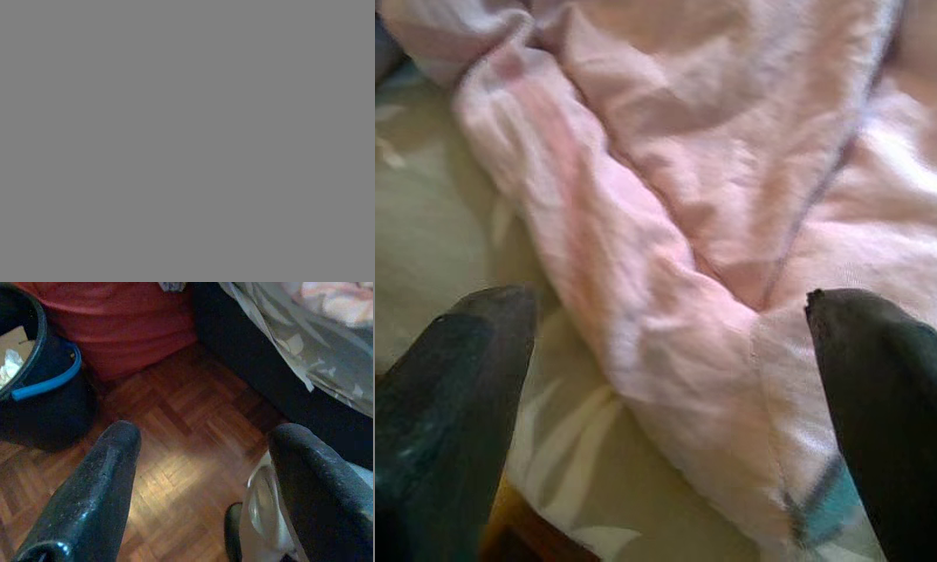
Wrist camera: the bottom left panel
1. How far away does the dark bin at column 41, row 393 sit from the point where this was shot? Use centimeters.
Estimated at 38.9 cm.
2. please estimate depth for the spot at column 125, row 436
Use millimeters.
83 mm.
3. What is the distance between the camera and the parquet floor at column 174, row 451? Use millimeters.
It's about 600 mm away.
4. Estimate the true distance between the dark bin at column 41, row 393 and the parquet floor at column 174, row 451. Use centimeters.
Best guess: 32.4 cm.
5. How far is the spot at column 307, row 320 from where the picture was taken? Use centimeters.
I'd estimate 32.9 cm.
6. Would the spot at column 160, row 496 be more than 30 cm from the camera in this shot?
Yep
